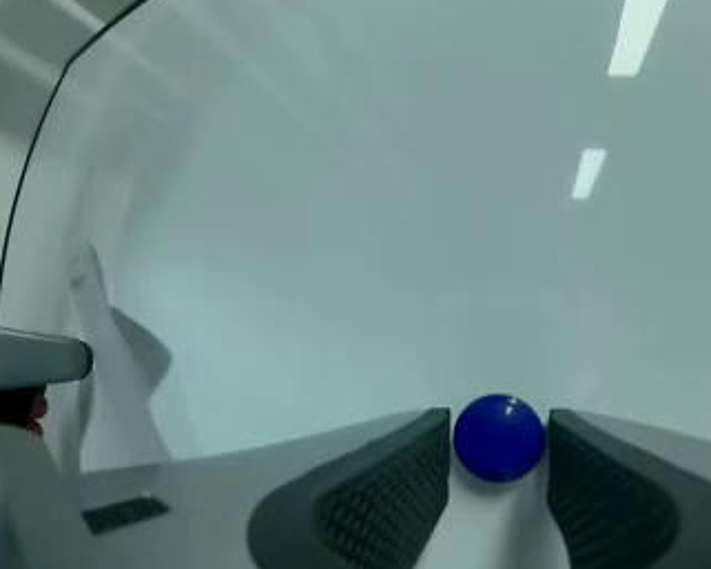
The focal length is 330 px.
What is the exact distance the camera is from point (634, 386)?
0.080m

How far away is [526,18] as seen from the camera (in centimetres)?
11.1

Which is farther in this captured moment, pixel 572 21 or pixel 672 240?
pixel 572 21

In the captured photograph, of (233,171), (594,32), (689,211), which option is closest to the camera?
(689,211)

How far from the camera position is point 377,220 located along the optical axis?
0.435 ft

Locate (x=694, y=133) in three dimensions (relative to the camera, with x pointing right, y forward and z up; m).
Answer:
(0.120, 0.072, 0.055)

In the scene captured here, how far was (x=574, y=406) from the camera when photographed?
0.294ft

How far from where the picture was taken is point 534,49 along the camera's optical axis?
10.7cm

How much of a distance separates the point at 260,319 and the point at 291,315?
0.018 metres

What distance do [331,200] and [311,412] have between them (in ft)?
0.284

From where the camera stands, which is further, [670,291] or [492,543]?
[492,543]

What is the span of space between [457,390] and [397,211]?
0.070 m

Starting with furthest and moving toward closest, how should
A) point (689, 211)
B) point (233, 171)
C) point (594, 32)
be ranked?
point (233, 171) → point (594, 32) → point (689, 211)

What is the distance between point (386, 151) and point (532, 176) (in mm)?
62

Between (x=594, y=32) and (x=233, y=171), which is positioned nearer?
(x=594, y=32)

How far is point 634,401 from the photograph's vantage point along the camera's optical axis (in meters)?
0.080

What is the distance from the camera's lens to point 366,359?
0.421 feet

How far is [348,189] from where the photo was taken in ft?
0.464

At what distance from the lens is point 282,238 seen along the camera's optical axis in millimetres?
156

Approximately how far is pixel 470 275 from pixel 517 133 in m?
0.058

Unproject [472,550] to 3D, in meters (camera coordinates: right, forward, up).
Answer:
(0.033, 0.102, -0.097)

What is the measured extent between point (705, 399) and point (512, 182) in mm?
103

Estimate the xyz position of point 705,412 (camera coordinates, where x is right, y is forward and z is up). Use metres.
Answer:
(0.106, 0.066, -0.048)
